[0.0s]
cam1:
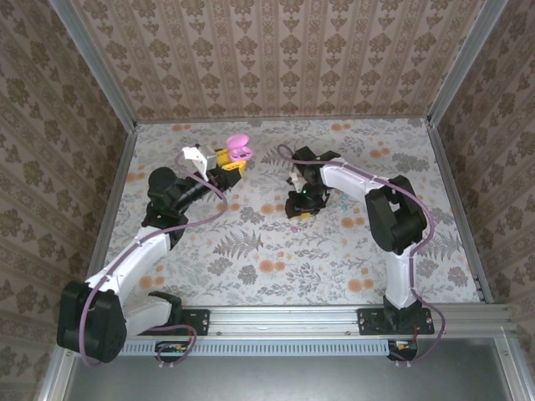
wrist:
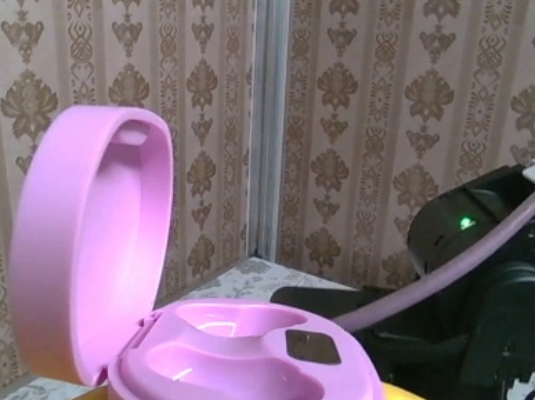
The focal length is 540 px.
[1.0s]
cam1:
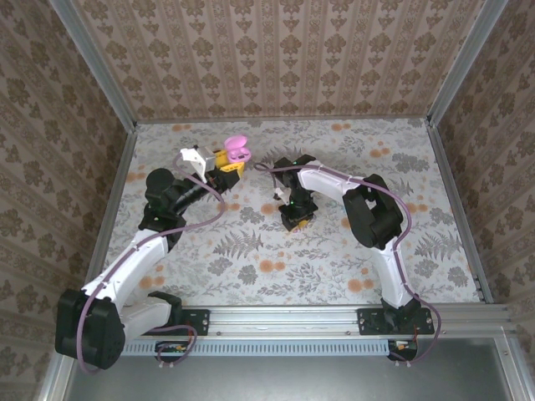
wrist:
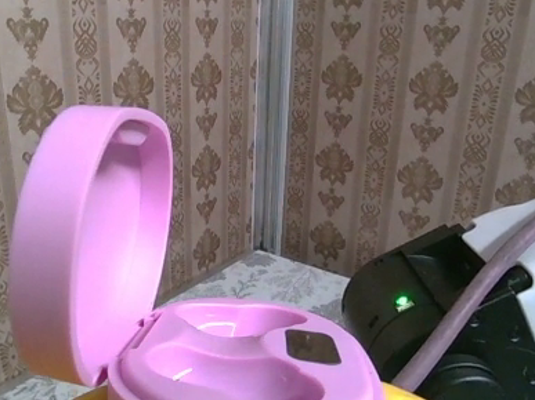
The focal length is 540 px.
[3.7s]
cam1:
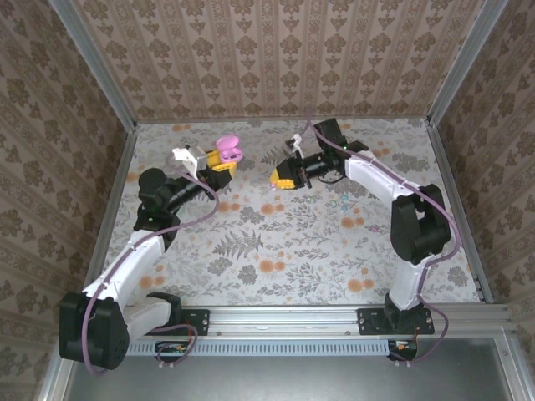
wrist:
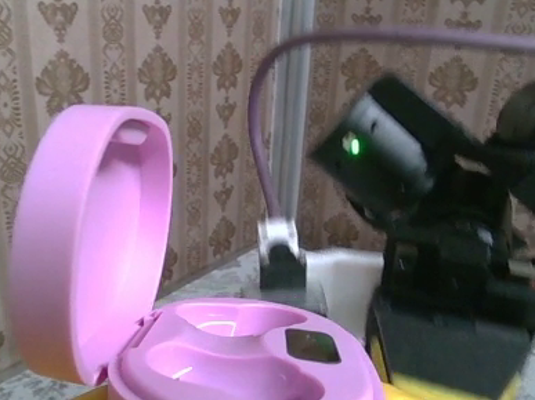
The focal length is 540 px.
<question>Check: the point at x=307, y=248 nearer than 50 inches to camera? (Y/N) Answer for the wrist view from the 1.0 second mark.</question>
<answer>Y</answer>
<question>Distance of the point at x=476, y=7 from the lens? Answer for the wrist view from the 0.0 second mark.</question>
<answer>The distance from the camera to the point at x=476, y=7 comes out to 28.0 inches.</answer>
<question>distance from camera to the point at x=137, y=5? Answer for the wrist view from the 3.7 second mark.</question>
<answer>The distance from the camera to the point at x=137, y=5 comes out to 24.9 inches.</answer>
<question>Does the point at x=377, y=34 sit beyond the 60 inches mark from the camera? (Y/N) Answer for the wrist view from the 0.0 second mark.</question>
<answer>N</answer>
